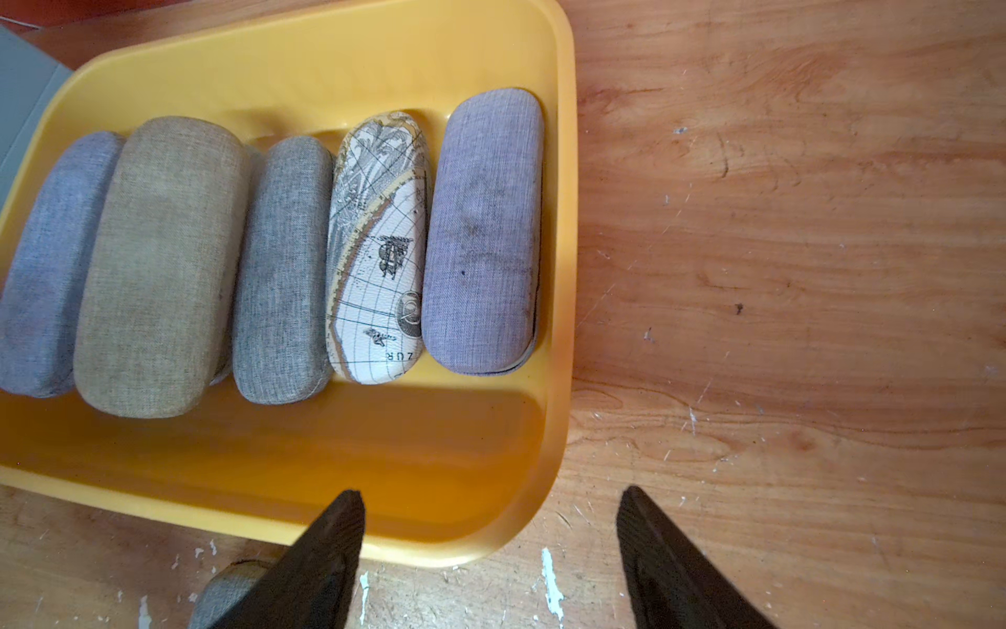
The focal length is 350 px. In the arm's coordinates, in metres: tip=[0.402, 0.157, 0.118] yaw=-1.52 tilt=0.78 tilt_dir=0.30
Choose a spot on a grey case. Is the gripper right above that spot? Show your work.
Grey case: pixel (480, 284)
Where the gripper would land: (516, 488)
Gap right in the image: about -0.022 m
Gap up in the image: about 0.082 m
Image right, in the arm's axes = (cos(yaw), sin(yaw)) = (cos(-1.52), sin(-1.52)) = (0.051, -0.999)
Image up, in the arm's axes = (-sin(yaw), cos(yaw)) = (0.999, 0.051)
Move = gap right * image right + gap up * image up = -0.022 * (0.051, -0.999) + 0.082 * (0.999, 0.051) = (0.081, 0.026) m
Goal = tip + move = (0.402, 0.157) + (0.081, 0.026) = (0.483, 0.183) m
Length of the move = sqrt(0.081^2 + 0.026^2) = 0.085 m
Lined up (within 0.02 m)? 0.085 >= 0.02, so no
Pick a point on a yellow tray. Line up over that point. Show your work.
Yellow tray: pixel (448, 446)
Where the gripper would land: (516, 488)
Gap right in the image: about -0.051 m
Gap up in the image: about 0.008 m
Image right, in the arm's axes = (cos(yaw), sin(yaw)) = (cos(-1.52), sin(-1.52)) = (0.051, -0.999)
Image up, in the arm's axes = (-sin(yaw), cos(yaw)) = (0.999, 0.051)
Move = gap right * image right + gap up * image up = -0.051 * (0.051, -0.999) + 0.008 * (0.999, 0.051) = (0.005, 0.051) m
Goal = tip + move = (0.402, 0.157) + (0.005, 0.051) = (0.407, 0.208) m
Length of the move = sqrt(0.005^2 + 0.051^2) = 0.051 m
Lined up to begin with (within 0.02 m)? 0.051 >= 0.02, so no
